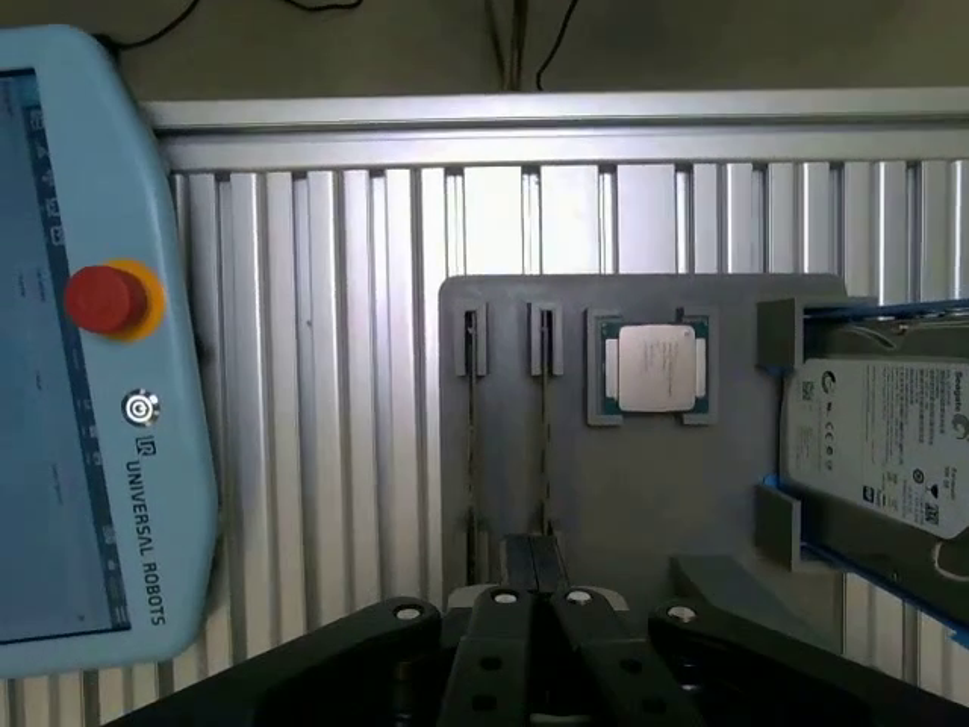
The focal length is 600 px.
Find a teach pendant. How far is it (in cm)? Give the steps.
Pixel: (91, 453)
Edges: (109, 58), (109, 665)
Size in the image = 665 - 58 = 607 px
True size ≈ 28.2 cm
Depth = focal length × true size / size in the image = 600 × 28.2 / 607 = 27.9 cm
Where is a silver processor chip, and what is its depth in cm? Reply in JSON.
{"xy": [656, 367], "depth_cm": 28.9}
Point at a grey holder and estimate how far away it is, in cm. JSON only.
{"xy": [653, 500], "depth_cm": 30.5}
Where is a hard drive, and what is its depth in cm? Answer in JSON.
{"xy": [878, 439], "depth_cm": 22.7}
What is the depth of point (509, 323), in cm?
30.3
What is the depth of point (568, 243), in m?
0.309
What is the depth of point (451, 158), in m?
0.307
